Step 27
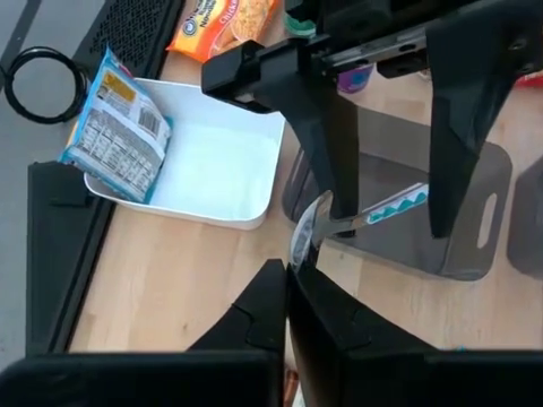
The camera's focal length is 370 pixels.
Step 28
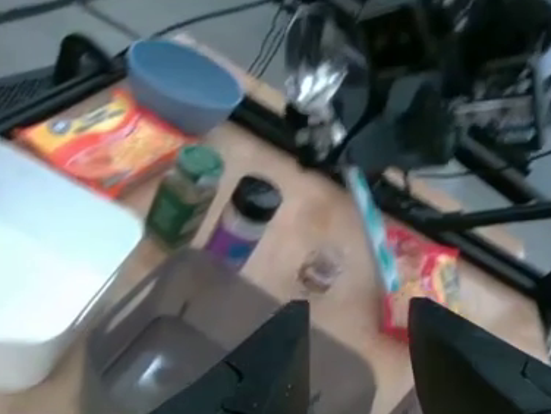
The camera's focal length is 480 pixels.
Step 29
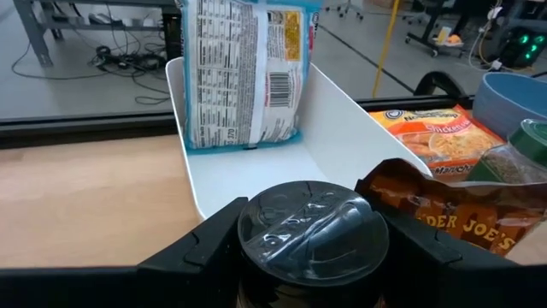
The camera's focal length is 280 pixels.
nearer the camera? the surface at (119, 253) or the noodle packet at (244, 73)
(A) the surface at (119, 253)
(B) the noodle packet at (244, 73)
A
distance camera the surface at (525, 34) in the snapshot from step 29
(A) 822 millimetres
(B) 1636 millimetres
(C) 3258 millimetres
C
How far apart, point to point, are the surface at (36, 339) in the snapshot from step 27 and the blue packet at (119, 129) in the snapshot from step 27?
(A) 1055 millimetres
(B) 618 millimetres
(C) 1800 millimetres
B
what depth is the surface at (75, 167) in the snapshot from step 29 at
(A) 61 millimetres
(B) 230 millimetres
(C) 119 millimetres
B
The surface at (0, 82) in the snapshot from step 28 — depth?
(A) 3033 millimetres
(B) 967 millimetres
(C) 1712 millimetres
B
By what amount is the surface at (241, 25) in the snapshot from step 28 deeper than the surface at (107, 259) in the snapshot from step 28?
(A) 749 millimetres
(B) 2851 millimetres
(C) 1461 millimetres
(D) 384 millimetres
B
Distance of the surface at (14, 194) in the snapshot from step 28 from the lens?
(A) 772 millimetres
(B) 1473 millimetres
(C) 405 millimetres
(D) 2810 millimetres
C
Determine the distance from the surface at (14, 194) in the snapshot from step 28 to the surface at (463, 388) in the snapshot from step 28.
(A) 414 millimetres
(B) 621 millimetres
A
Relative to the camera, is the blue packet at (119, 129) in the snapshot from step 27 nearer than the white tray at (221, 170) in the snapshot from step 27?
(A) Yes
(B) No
A
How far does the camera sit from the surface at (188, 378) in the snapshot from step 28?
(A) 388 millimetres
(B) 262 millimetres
A
